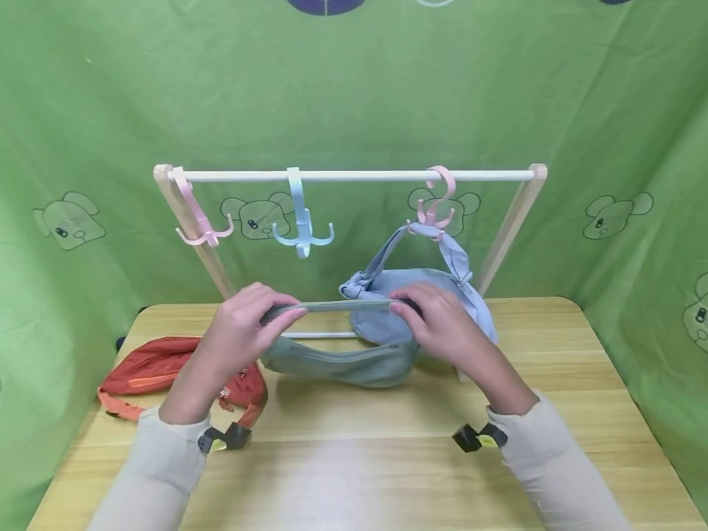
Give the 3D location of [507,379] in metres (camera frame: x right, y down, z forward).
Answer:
(0.165, 0.136, 0.376)

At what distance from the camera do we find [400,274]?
2.007 feet

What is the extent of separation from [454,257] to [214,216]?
395 mm

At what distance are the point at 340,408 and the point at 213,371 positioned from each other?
0.343 metres

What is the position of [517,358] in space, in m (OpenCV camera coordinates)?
(0.331, 0.210, 0.710)

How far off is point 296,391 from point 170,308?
34.9 cm

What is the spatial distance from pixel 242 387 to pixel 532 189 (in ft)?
1.890

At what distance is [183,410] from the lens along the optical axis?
371mm

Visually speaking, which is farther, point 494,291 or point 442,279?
point 494,291

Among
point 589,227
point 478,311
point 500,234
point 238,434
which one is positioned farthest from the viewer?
point 589,227

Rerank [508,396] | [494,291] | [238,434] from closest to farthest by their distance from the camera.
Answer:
[508,396]
[238,434]
[494,291]

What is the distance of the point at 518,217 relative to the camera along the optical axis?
0.447 meters

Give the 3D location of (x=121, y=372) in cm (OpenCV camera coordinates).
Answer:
(-43.1, 22.2, 68.2)

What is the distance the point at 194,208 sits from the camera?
44.0cm

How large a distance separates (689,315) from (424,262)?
429 millimetres

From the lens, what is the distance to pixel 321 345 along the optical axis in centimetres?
74.3

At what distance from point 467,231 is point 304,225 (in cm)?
32.1

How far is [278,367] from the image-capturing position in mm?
564

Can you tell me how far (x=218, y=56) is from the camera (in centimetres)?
42.4

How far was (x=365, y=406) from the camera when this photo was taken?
2.136 feet

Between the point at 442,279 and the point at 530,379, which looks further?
the point at 530,379

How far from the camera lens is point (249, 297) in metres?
0.397
